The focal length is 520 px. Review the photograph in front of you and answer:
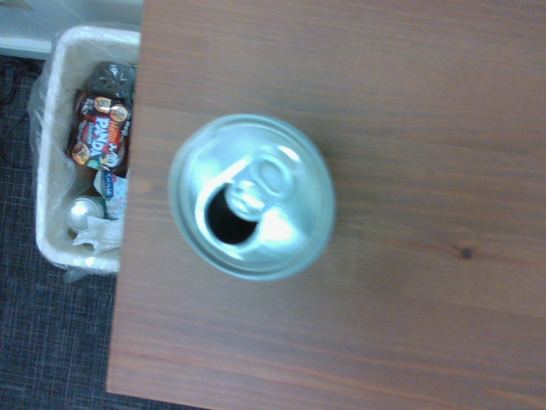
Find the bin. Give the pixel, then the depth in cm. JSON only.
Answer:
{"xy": [50, 102], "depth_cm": 76.4}

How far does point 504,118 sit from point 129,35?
622 mm

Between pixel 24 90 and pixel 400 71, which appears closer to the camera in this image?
pixel 400 71

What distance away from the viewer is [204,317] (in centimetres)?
31.6

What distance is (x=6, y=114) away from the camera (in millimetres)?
1144

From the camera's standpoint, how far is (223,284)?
31.5 centimetres

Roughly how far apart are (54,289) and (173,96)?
956 millimetres

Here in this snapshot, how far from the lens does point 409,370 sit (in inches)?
12.10

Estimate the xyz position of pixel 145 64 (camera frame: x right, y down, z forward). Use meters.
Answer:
(-0.078, -0.083, 0.317)

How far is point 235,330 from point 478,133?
0.18 metres

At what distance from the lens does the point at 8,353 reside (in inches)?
45.15

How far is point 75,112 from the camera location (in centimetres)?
79.9

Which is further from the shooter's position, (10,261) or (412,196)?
(10,261)

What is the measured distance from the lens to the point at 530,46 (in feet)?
0.98

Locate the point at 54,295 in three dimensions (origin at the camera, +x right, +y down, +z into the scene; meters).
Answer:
(-0.479, 0.207, 1.137)

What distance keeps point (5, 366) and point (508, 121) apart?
1.19 metres

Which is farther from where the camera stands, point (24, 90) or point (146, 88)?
point (24, 90)

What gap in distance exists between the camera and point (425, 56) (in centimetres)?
30.5
